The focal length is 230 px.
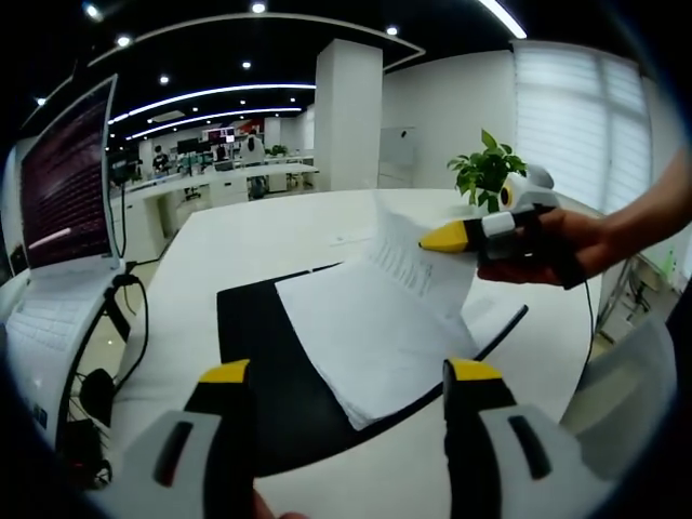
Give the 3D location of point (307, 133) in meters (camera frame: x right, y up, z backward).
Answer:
(-1.241, 3.803, -6.062)

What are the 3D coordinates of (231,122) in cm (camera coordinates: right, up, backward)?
(-361.6, 423.5, -544.5)

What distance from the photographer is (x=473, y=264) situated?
0.205 meters

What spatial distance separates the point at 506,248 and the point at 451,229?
2.35 inches

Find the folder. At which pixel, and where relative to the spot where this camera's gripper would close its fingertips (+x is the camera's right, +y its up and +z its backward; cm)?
(260,357), offset (-11.5, -6.5, -13.8)

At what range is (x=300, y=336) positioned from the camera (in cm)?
28.8

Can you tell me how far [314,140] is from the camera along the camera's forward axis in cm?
294.1

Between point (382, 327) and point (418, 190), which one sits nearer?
point (382, 327)

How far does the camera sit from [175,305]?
319mm

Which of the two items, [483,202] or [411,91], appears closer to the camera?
[483,202]

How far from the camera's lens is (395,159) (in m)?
3.262

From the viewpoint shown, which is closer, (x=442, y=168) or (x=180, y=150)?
(x=442, y=168)

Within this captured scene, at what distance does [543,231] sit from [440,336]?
0.190 meters

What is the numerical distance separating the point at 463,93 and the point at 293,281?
120.48 inches

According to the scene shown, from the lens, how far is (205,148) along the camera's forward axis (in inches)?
162.53

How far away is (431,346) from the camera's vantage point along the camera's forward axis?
26.7cm

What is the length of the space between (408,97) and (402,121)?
42.1 centimetres

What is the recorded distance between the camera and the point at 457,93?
2072 mm
